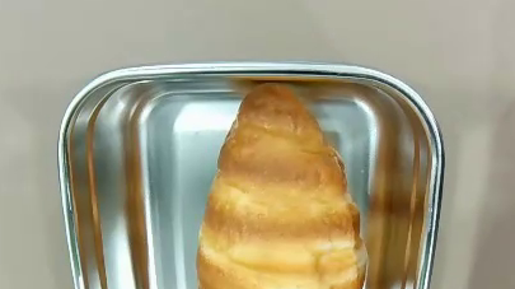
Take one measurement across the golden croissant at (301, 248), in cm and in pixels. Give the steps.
True size: about 6.1 cm
Edge pixels: (199, 248), (364, 248)
Apparent size = 364 - 199 = 165 px
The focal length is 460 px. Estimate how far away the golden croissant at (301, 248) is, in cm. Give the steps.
Depth = focal length * true size / apparent size = 460 * 6.1 / 165 = 17.0 cm
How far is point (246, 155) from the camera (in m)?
0.163
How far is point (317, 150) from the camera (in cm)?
16.4
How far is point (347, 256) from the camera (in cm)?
16.0
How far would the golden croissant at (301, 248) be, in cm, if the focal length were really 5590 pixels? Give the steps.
Depth = focal length * true size / apparent size = 5590 * 6.1 / 165 = 206.7 cm
